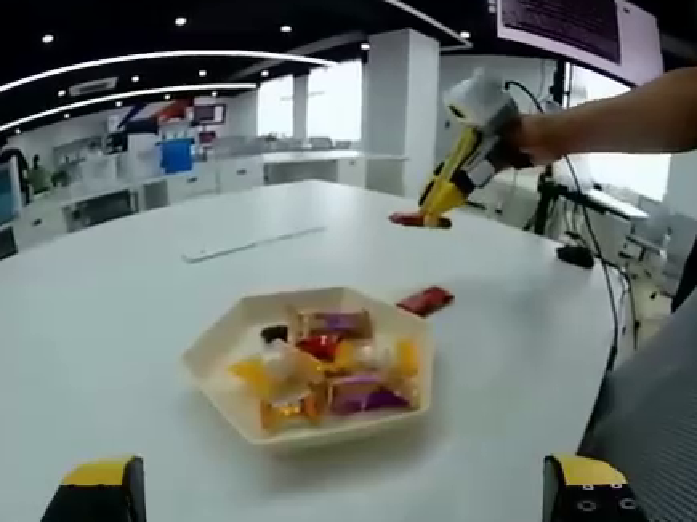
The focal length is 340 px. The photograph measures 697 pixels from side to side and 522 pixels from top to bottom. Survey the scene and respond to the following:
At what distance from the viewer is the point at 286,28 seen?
3757mm

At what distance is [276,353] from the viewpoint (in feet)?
0.827

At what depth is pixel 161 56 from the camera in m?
4.091

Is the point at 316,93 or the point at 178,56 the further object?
the point at 316,93

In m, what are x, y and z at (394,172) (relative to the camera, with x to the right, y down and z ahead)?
(0.597, -1.163, 4.278)

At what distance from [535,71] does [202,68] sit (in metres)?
5.691

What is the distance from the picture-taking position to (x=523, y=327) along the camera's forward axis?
0.365 metres

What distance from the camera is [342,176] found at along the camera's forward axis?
11.009 feet

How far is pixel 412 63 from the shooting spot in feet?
12.716

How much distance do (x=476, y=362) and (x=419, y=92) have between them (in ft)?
14.893

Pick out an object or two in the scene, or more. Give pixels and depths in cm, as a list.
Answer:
- bar (409, 220): 41.6 cm
- round white table (55, 343): 29.0 cm
- thin strip (252, 244): 60.6 cm

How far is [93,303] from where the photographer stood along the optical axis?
38.8 centimetres

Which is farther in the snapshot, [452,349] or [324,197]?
[324,197]

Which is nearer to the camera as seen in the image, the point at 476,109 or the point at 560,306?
the point at 476,109

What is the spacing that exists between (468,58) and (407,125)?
180.7cm

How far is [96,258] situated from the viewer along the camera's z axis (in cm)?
56.3

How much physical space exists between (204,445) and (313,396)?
0.291 feet

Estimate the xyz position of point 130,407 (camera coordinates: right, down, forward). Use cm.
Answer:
(-18.3, 11.5, 22.0)
